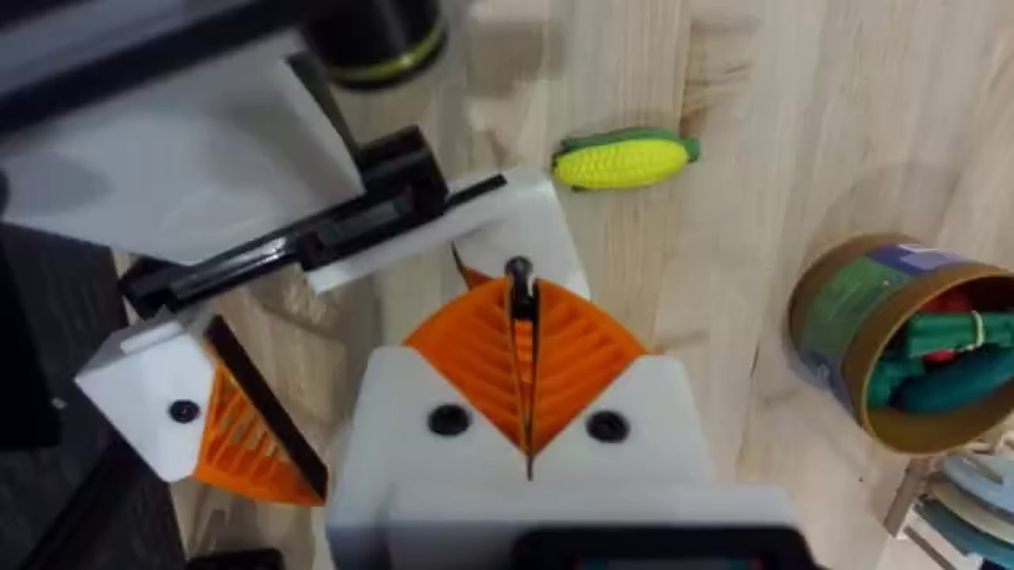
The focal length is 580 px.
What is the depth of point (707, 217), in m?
0.416
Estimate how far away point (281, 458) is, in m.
0.232
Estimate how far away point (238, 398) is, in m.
0.215
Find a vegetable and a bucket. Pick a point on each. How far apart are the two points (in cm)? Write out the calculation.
Vegetable: pixel (621, 159), depth ≈ 35.8 cm
Bucket: pixel (864, 339), depth ≈ 37.2 cm
Offset in the image plane ≈ 19.5 cm
Depth offset = 37.2 − 35.8 = 1.4 cm
Total distance = √(offset in the image plane² + depth offset²) = √(19.5² + 1.4²) = 19.6 cm
